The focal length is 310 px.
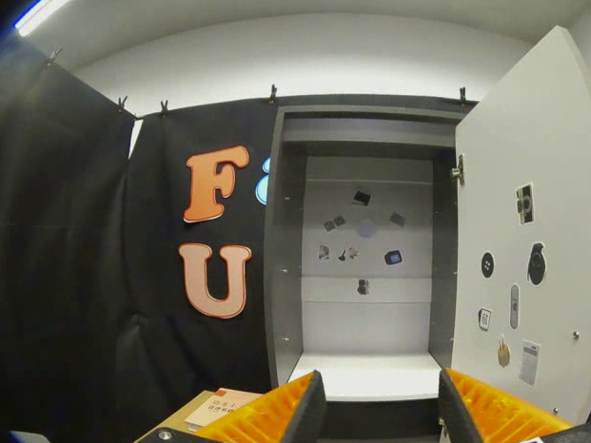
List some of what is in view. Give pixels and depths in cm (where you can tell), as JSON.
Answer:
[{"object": "shoe cabinet", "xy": [367, 375], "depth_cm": 57.5}, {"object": "cardboard box", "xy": [221, 409]}]

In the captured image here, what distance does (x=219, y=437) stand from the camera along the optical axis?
85mm

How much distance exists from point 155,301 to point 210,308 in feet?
0.805

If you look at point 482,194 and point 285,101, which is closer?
point 482,194

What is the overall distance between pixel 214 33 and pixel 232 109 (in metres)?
0.909

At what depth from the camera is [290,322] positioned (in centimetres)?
64.3

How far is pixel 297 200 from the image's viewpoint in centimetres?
73.5

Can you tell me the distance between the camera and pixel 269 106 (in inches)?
45.50

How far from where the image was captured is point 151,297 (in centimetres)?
108.3

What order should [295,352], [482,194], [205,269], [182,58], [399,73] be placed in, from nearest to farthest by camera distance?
[482,194] < [295,352] < [205,269] < [399,73] < [182,58]

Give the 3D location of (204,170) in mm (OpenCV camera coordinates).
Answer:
(-356, -220, 1146)

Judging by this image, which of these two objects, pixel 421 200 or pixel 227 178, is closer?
pixel 421 200

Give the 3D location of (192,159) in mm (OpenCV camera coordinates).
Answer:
(-416, -278, 1168)

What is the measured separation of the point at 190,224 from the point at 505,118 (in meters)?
1.044

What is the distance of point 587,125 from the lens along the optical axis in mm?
156

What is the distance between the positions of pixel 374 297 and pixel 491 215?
0.469 metres

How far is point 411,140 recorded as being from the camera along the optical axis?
1.769 feet

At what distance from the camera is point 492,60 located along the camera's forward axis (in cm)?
123.2
